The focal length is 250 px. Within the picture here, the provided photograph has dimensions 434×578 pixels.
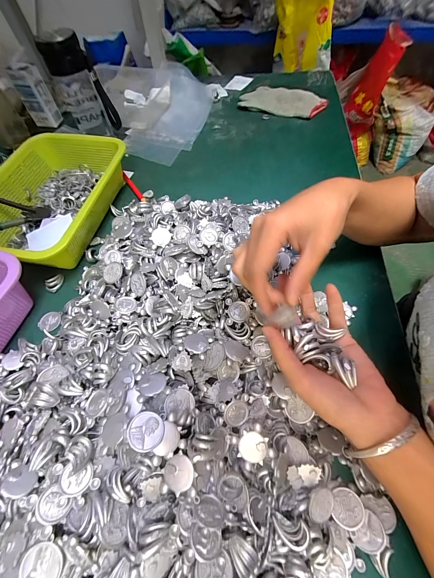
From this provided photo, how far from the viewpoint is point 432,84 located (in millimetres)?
1418

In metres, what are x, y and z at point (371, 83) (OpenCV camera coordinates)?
(0.782, -1.046, 1.258)

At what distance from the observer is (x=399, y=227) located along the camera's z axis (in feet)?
1.016

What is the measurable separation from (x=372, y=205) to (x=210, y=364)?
239 millimetres

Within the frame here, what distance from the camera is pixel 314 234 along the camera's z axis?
0.647 ft

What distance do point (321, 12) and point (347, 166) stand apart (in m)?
1.147

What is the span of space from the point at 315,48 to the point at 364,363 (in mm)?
1586

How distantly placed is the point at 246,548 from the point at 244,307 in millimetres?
205

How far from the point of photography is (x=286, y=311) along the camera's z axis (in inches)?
8.84

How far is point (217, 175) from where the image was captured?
0.498 meters

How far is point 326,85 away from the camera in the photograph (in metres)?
0.625

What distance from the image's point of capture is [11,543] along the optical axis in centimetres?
18.6

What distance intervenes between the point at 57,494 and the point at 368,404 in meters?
0.256

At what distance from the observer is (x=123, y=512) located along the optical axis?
207 millimetres

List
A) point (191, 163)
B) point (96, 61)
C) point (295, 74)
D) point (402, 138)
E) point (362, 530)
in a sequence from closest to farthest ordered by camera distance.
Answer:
point (362, 530)
point (191, 163)
point (295, 74)
point (402, 138)
point (96, 61)

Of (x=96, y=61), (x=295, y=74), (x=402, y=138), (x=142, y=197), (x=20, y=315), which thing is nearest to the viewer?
(x=20, y=315)

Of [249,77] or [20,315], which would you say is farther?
[249,77]

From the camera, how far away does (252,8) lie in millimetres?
1425

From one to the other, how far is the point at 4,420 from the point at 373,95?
180.4 cm

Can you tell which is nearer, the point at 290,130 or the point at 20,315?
the point at 20,315

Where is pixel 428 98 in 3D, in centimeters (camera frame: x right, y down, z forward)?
(130.9, -118.0, 153.5)

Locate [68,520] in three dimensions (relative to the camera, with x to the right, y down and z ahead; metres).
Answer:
(-0.115, 0.180, 0.193)

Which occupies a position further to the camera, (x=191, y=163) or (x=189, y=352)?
(x=191, y=163)
